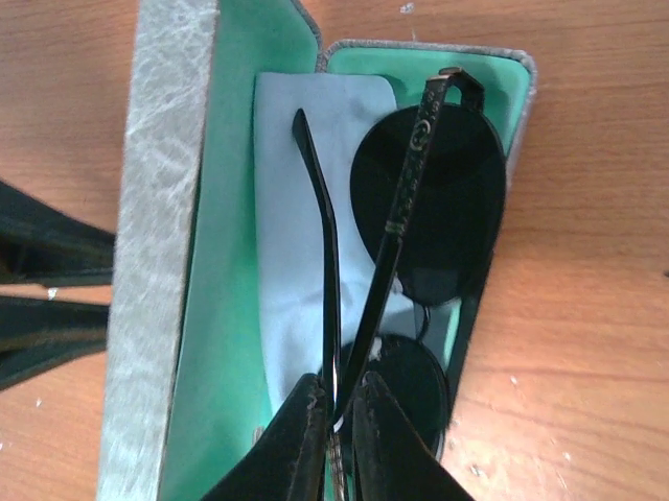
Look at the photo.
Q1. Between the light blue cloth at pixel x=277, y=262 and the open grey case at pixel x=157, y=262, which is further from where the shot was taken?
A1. the light blue cloth

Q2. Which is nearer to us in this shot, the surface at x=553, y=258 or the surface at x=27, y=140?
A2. the surface at x=553, y=258

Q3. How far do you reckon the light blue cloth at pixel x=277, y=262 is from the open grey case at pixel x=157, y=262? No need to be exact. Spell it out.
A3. five centimetres

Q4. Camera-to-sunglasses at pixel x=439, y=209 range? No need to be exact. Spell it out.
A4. twelve centimetres

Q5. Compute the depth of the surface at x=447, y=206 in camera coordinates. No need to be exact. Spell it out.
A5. twelve centimetres

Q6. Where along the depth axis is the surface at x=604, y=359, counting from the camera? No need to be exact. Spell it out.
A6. thirteen centimetres

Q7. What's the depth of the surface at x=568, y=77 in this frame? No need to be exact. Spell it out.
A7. twelve centimetres

